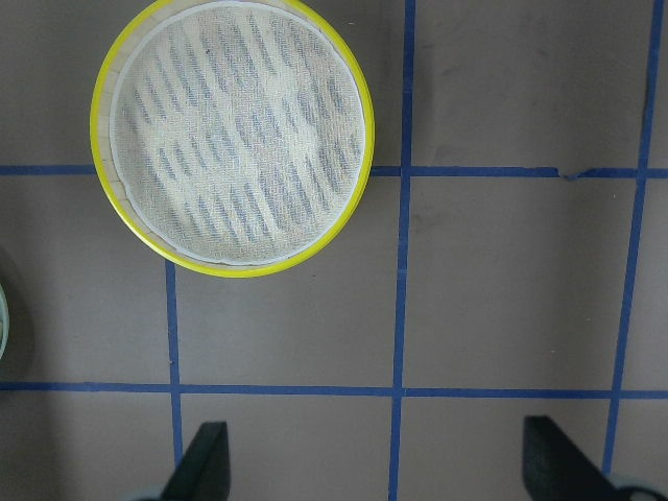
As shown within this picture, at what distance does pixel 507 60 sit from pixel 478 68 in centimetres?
2.9

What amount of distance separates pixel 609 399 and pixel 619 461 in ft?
0.256

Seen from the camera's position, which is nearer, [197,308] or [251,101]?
[251,101]

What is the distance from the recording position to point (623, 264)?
1.640 feet

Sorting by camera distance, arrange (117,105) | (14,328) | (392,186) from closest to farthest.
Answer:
1. (117,105)
2. (392,186)
3. (14,328)

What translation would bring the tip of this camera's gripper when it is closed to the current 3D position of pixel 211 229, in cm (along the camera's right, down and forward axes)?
(-11.8, -7.6, 25.4)

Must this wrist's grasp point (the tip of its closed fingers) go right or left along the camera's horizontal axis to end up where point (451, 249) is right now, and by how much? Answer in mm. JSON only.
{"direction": "right", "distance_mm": 107}

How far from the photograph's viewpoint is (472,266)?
50.3 cm

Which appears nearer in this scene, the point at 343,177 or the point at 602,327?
the point at 343,177

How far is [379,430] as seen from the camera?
0.539 meters

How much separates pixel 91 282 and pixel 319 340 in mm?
250

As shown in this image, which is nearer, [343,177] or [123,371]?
[343,177]

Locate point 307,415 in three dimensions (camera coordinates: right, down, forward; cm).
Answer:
(-3.2, 18.3, 53.8)

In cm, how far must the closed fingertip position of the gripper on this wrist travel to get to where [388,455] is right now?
42.3

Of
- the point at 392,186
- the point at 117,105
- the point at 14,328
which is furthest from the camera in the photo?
the point at 14,328

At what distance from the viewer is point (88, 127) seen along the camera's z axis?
0.486 metres

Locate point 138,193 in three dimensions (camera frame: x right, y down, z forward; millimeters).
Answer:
(-165, -47, 404)

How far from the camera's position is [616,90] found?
46.9cm

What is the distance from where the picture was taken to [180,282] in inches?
20.17

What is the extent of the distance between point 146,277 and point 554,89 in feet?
1.487

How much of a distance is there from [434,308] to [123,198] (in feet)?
1.043

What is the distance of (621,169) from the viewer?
48.2 centimetres

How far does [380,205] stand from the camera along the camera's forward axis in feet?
1.620

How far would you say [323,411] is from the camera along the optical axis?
1.758 feet

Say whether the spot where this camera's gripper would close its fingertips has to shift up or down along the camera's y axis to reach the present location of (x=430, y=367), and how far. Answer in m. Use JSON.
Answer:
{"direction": "down", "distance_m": 0.069}

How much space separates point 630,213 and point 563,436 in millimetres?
441

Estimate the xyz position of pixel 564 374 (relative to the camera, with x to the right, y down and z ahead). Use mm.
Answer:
(246, 133, 523)
